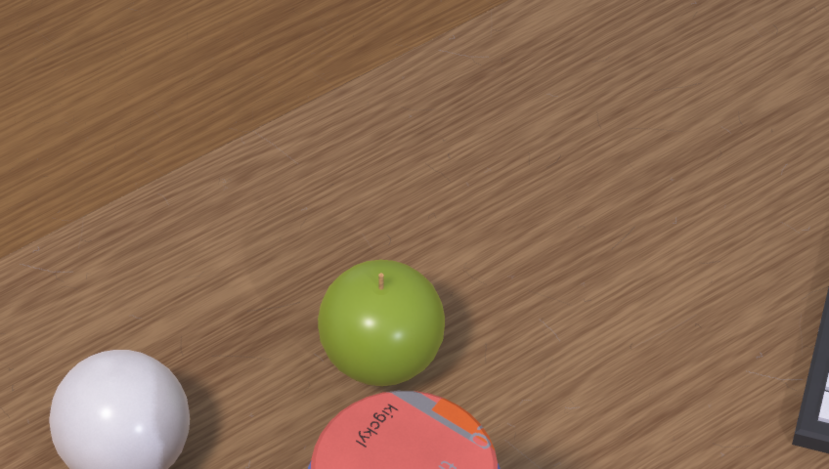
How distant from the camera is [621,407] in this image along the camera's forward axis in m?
1.12

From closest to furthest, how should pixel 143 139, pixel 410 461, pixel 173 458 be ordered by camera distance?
pixel 410 461 < pixel 173 458 < pixel 143 139

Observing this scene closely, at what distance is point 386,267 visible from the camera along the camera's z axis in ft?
3.61

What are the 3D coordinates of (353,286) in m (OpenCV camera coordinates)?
(-0.030, 0.026, 1.093)

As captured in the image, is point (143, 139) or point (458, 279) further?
point (143, 139)

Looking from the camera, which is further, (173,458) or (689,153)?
(689,153)

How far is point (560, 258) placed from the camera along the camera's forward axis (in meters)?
1.18

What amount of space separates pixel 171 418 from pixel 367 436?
13.2cm

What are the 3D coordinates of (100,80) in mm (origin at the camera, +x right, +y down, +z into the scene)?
(-317, -155, 2249)

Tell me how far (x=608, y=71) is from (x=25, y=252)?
1.115ft

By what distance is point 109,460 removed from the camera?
3.420ft

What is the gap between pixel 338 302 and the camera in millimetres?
1092

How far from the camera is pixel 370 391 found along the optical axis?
112.3cm

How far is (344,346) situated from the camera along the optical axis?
3.573 ft

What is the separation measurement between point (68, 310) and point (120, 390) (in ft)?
0.40

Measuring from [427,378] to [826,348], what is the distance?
0.20 metres

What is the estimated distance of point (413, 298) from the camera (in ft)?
3.58

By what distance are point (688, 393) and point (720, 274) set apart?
79mm

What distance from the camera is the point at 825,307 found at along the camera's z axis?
1.14 metres

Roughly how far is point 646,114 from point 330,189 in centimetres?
18.2

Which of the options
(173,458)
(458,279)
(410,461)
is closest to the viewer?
(410,461)

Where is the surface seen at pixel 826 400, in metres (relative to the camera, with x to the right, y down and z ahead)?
(0.203, 0.082, 1.101)

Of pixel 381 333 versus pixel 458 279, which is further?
pixel 458 279
